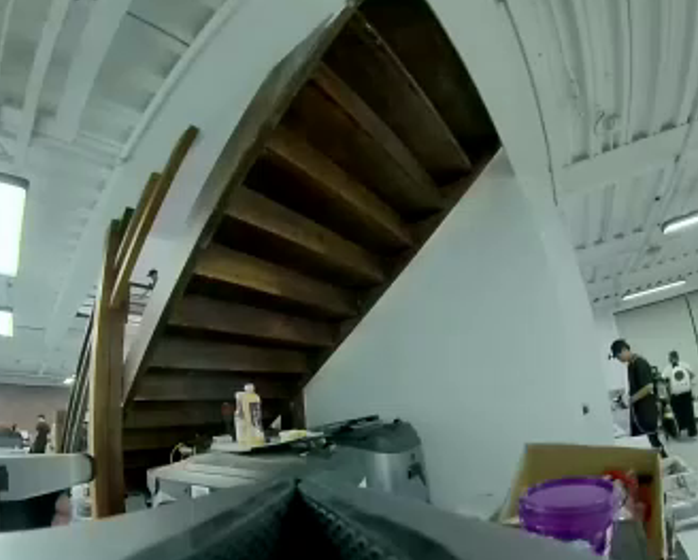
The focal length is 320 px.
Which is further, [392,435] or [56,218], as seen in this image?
[56,218]

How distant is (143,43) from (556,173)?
228.1cm

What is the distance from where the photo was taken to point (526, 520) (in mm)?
428

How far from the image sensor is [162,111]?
1.125 meters

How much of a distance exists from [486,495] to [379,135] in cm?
176.1

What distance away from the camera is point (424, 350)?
1.823 meters

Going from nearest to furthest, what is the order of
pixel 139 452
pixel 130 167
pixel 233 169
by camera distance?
1. pixel 233 169
2. pixel 130 167
3. pixel 139 452

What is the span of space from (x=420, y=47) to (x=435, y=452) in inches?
77.83

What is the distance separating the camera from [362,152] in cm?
141.4

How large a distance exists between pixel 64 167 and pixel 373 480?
7.795ft

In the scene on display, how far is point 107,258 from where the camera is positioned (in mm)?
1563

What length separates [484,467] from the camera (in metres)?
1.472

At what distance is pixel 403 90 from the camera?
4.273 feet

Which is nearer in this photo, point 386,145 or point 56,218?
point 386,145

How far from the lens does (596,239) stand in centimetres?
324.2

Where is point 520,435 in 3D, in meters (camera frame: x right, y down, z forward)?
(0.894, 0.756, 1.448)

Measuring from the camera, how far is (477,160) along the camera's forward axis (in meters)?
1.862

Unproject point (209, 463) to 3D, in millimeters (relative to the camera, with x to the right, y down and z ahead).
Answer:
(-421, 559, 827)

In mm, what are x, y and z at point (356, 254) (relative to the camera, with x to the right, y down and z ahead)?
(42, -143, 1797)

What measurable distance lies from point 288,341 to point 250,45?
146.3 cm

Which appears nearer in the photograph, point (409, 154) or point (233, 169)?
point (233, 169)

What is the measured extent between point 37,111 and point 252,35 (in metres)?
0.921

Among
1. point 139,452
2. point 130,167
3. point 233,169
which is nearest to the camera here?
point 233,169
